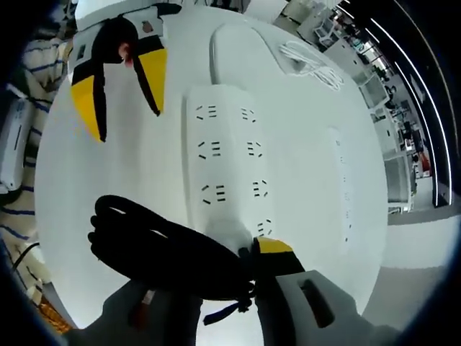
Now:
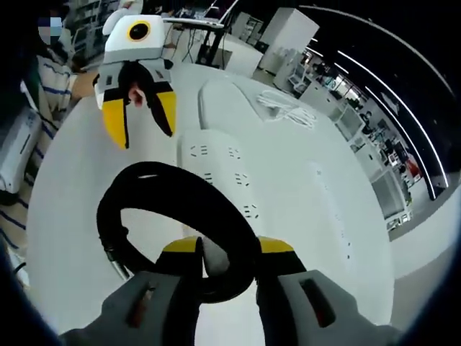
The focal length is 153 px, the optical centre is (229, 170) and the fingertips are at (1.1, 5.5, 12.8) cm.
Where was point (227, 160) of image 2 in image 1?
[239, 124]
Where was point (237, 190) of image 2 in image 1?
[248, 163]
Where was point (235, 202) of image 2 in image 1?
[243, 179]
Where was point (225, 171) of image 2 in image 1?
[235, 140]
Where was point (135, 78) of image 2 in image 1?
[117, 38]
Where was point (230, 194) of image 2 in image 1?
[239, 170]
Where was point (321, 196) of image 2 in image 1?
[335, 170]
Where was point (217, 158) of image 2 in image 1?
[227, 121]
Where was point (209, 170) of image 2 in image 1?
[218, 138]
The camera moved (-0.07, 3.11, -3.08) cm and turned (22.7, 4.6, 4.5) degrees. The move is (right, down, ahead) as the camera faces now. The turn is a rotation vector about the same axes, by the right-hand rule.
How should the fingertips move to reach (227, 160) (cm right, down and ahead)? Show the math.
Same point in image 1: (239, 124)
Lens distortion: small
With the camera's turn undone = (239, 124) rotated by (-22.7, -4.6, -4.5) degrees = (225, 186)
Parallax in y = 186 − 160 = 26 px
Pixels from centre = 186 − 170 = 16 px
Depth = (focal length × move down − pixels from centre × move ahead) ÷ parallax = (153 × 3.11 − 16 × (-3.08)) ÷ 26 = (475.83 − (-49.28)) ÷ 26 = 525.11 ÷ 26 = 20.2 cm
Right of the camera = (x − centre x) × depth ÷ focal length = (227 − 229) × 20.2 ÷ 153 = -0.3 cm
Down from the camera = (y − centre y) × depth ÷ focal length = (160 − 170) × 20.2 ÷ 153 = -1.3 cm
From the fingertips = (right, down, depth) − fingertips = (-0.3, -1.3, 20.2) − (1.1, 5.5, 12.8) = (-1.4, -6.8, 7.4) cm
Would the fingertips close on that exact spot? no
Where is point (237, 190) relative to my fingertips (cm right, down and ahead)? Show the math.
Same point in image 1: (248, 163)
Lens distortion: small
With the camera's turn undone = (248, 163) rotated by (-22.7, -4.6, -4.5) degrees = (238, 225)
Parallax in y = 225 − 190 = 35 px
Pixels from centre = 225 − 170 = 55 px
Depth = (focal length × move down − pixels from centre × move ahead) ÷ parallax = (153 × 3.11 − 55 × (-3.08)) ÷ 35 = (475.83 − (-169.4)) ÷ 35 = 645.23 ÷ 35 = 18.4 cm
Right of the camera = (x − centre x) × depth ÷ focal length = (237 − 229) × 18.4 ÷ 153 = 1.0 cm
Down from the camera = (y − centre y) × depth ÷ focal length = (190 − 170) × 18.4 ÷ 153 = 2.4 cm
From the fingertips = (right, down, depth) − fingertips = (1.0, 2.4, 18.4) − (1.1, 5.5, 12.8) = (-0.1, -3.1, 5.6) cm
Would the fingertips close on that exact spot? no
